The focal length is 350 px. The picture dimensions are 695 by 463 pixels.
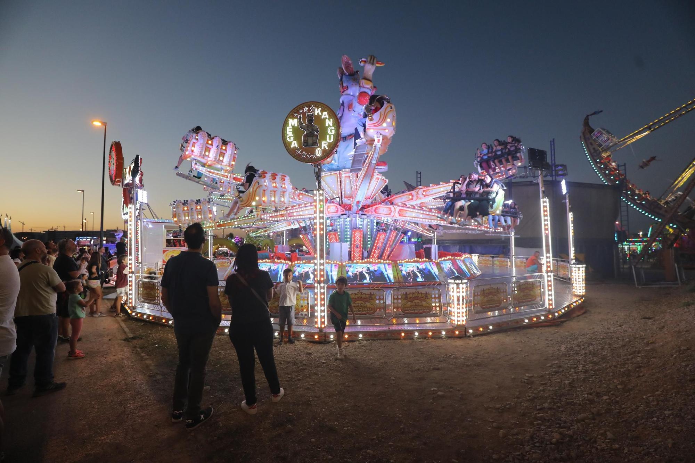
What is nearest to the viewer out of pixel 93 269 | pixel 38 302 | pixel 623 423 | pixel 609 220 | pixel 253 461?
pixel 253 461

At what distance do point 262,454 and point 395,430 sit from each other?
4.47 ft

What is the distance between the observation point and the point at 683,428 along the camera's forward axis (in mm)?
3336

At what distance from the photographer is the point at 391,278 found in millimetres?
11062

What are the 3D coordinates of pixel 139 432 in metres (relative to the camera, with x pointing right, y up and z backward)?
(-2.12, -2.05, -3.61)

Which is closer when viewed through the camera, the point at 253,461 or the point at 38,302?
the point at 253,461

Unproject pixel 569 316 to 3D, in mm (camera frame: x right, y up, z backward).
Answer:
(6036, -2326, -9617)

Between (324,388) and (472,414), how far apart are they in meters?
1.90

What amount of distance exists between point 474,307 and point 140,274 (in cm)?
961

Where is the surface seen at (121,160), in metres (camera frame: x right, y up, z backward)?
(-6.94, 2.17, -10.84)

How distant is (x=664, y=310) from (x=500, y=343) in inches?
235

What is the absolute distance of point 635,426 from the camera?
3.57 m

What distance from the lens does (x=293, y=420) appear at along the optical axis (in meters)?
3.84

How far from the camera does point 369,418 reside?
12.9 feet

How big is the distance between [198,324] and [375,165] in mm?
8247

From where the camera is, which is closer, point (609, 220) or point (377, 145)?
point (377, 145)

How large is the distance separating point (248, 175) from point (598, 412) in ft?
31.5

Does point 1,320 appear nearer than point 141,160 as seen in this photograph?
Yes

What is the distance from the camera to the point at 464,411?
13.6 feet

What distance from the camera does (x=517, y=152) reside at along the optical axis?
1140cm

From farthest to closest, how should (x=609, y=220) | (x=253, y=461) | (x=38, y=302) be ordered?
(x=609, y=220) → (x=38, y=302) → (x=253, y=461)

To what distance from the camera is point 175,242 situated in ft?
91.4

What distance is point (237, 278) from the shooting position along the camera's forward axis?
3.78 metres
